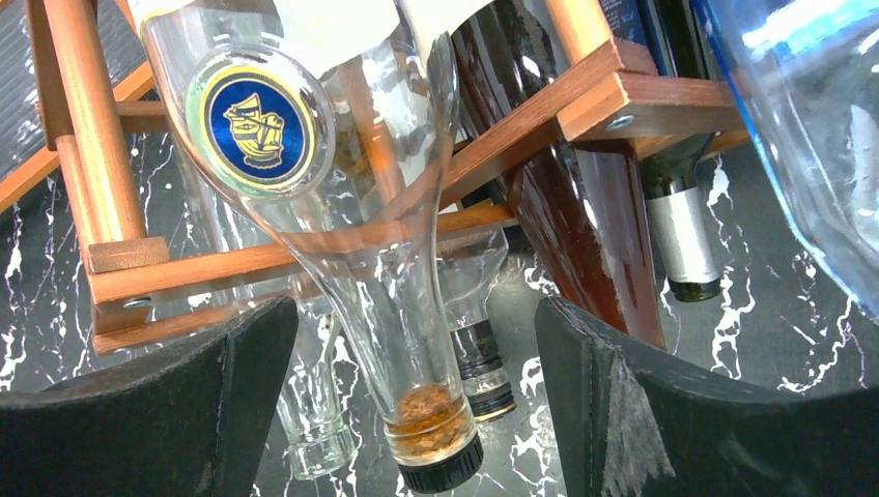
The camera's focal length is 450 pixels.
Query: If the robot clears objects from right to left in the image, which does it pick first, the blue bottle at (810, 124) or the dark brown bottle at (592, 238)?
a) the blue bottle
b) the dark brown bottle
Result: a)
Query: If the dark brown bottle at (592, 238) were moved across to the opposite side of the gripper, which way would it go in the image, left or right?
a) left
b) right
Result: a)
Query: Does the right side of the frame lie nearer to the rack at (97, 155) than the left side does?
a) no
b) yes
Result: a)
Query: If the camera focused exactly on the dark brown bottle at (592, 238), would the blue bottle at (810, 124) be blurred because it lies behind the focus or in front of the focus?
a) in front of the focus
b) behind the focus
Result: a)
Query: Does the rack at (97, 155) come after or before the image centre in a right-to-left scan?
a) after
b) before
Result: a)
